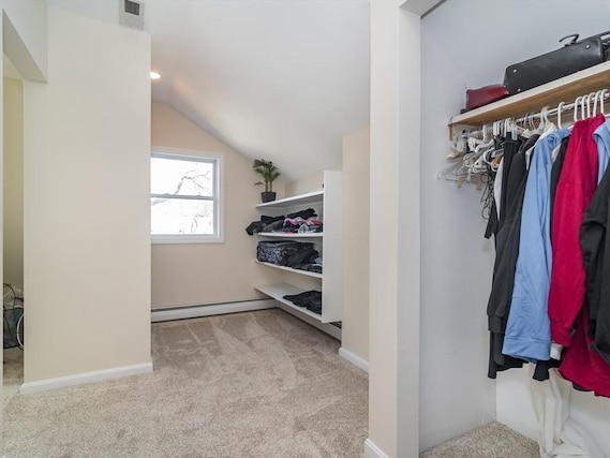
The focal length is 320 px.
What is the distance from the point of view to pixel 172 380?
226 centimetres

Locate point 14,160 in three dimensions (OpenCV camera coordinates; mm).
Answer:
(-2521, -597, 2911)

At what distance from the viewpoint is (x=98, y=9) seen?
222 centimetres

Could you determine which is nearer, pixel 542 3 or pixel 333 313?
pixel 542 3

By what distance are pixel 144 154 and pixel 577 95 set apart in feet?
8.30

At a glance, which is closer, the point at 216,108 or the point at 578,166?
the point at 578,166

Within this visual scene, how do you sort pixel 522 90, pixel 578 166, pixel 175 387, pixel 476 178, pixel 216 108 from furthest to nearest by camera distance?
pixel 216 108 → pixel 175 387 → pixel 476 178 → pixel 522 90 → pixel 578 166

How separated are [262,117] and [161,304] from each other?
2385 millimetres

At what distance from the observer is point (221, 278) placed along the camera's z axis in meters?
4.07

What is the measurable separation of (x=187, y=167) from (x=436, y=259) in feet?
11.1

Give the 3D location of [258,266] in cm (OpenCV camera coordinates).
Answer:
(-60, 49, 428)

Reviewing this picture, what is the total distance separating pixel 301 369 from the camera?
2374 millimetres

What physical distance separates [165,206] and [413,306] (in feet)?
11.1

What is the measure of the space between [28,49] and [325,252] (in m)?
2.23

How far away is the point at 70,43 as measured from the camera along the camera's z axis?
2244 millimetres

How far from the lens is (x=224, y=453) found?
1.51 metres

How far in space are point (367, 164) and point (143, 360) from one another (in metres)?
2.18

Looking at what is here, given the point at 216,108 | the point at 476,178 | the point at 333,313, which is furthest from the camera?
the point at 216,108

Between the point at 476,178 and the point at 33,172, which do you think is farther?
the point at 33,172

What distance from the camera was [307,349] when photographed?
278 centimetres

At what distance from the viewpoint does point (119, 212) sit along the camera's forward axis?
2.36 m

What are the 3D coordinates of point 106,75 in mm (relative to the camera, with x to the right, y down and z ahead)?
(-1397, -1083, 2341)

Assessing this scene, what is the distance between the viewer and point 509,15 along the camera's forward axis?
1287 mm
